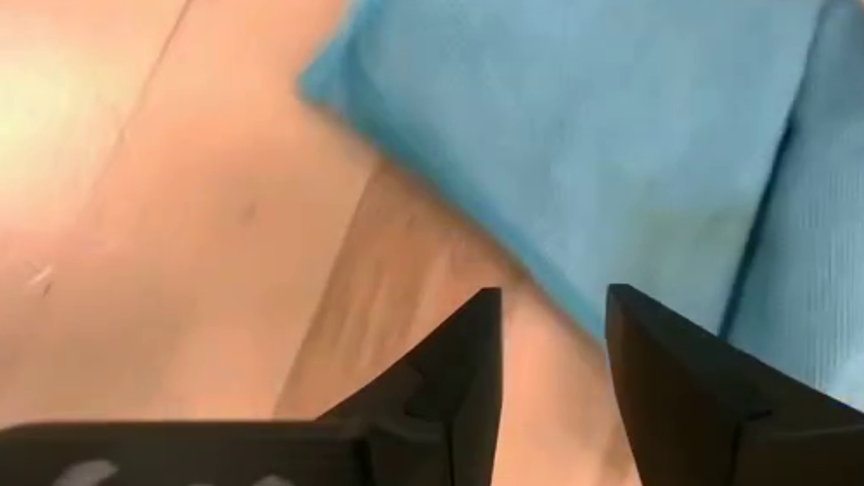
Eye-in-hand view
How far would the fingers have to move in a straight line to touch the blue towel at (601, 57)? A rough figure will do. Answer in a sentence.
Right now, the blue towel is 69 mm from the gripper tips.
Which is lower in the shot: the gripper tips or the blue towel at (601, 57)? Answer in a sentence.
The gripper tips are lower in the shot.
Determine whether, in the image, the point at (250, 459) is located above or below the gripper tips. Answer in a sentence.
In the image, the point at (250, 459) is below the gripper tips.
